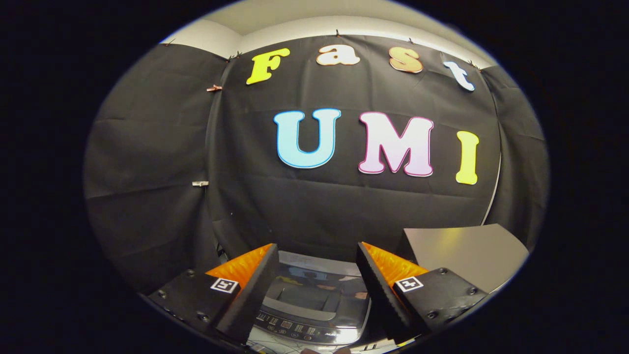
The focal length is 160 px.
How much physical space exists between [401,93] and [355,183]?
0.547 meters

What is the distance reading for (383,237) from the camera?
0.669 metres

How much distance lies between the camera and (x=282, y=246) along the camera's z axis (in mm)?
795

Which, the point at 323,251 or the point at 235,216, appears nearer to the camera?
the point at 323,251

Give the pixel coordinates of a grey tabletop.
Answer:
[466,250]

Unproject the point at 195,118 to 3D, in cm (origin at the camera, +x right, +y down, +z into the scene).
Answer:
(-75.8, -46.3, 69.1)

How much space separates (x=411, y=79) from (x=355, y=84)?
0.982ft

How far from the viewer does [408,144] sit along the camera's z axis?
0.603 metres

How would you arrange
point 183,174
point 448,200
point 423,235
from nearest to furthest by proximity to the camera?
point 423,235 → point 448,200 → point 183,174

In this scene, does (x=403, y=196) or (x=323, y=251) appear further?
(x=323, y=251)

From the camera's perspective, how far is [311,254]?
76.3 cm

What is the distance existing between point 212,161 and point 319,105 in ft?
2.346

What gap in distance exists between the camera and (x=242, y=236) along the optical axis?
0.865 m

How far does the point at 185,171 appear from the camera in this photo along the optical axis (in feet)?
2.273

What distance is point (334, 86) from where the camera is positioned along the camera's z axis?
633mm

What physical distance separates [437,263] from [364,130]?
24.22 inches

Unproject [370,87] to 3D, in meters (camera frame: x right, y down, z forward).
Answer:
(0.239, -0.514, 0.597)

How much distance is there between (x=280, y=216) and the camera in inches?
30.14

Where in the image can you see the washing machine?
(314, 305)
